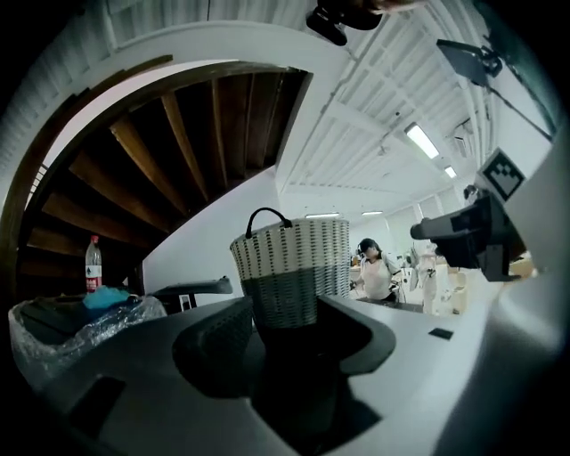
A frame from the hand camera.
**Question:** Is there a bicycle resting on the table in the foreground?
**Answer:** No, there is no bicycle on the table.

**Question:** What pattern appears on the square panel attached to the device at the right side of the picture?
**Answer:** A black-and-white blocky, checker-like pattern.

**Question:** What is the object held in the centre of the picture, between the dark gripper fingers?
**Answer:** It is a two-toned woven basket with a dark handle.

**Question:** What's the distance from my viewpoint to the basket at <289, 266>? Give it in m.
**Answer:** About 0.34 metres

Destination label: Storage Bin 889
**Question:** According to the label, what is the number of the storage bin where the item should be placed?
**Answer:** The item should be placed in storage bin 889.

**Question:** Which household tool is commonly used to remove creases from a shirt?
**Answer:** A clothes iron.

